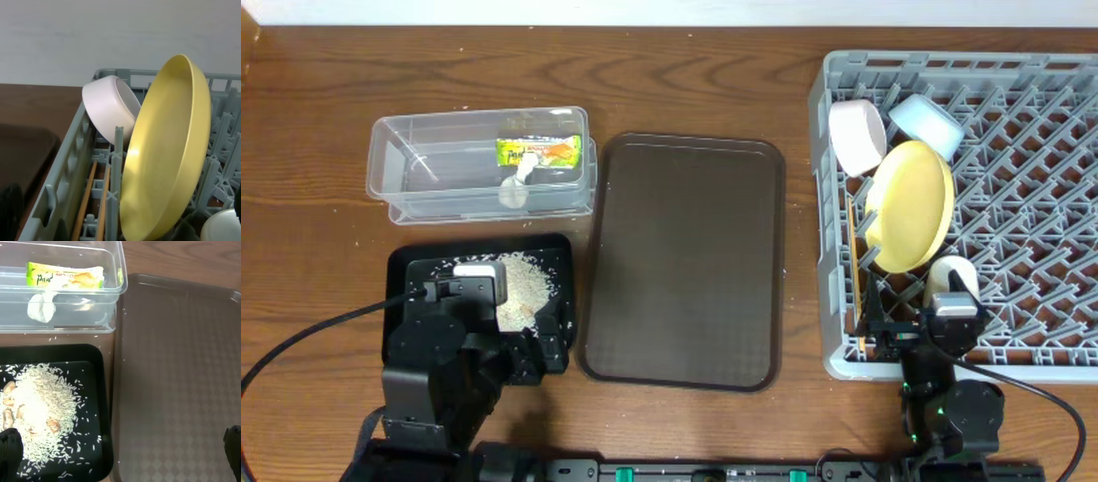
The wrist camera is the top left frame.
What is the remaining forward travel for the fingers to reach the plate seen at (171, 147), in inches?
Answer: 5.4 in
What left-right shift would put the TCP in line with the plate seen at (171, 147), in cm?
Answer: right: 5.1 cm
